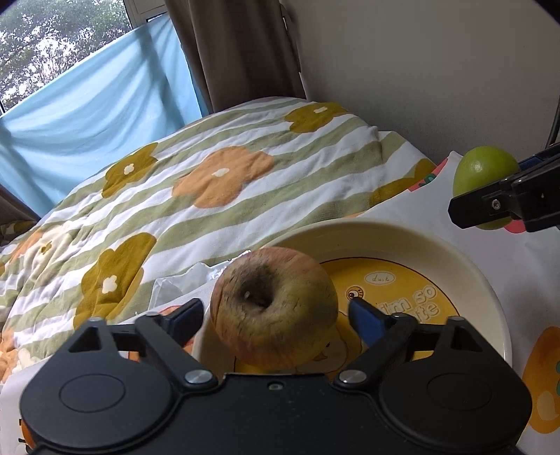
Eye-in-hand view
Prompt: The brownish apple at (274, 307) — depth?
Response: 13.0 centimeters

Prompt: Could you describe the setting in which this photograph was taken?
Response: It appears to be an indoor space with a patterned fabric covering, a grey wall and a window partly covered by blue cloth.

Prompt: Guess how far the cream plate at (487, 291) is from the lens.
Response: 13.0 centimeters

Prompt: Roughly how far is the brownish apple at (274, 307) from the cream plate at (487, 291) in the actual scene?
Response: 14.2 centimeters

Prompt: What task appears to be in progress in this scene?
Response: Round fruits appear to be being placed onto, or removed from, a plate by grippers.

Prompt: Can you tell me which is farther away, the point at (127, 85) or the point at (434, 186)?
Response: the point at (127, 85)

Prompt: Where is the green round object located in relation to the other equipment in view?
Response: At the tip of the black gripper on the right

